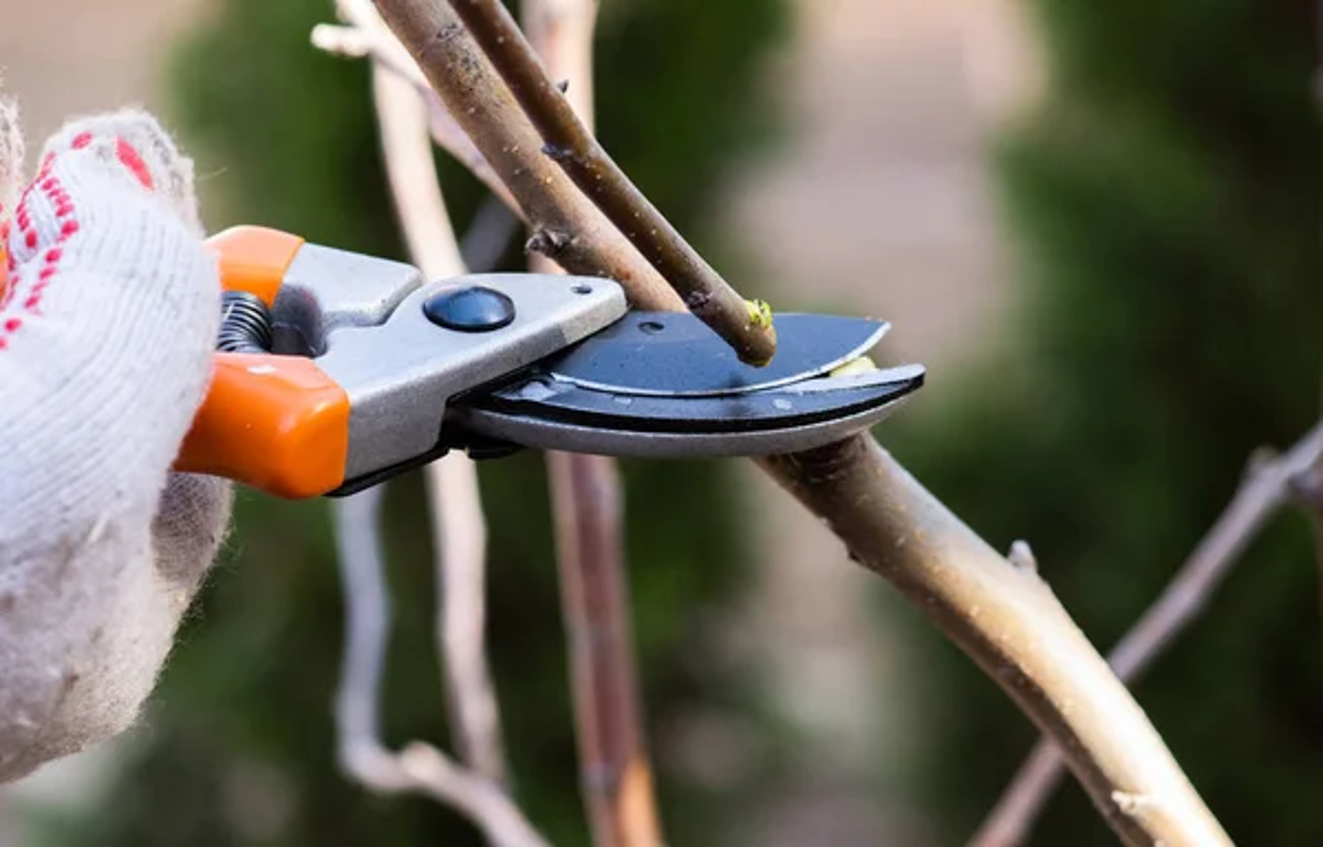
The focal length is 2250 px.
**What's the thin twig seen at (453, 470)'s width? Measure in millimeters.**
11

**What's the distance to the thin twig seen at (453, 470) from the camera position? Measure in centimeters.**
59.7

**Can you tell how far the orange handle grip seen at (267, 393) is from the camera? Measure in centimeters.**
37.0

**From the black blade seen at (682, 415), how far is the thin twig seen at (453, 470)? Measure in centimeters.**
22.3

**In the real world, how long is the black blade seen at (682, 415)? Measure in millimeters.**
80

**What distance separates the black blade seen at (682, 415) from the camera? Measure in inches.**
15.1

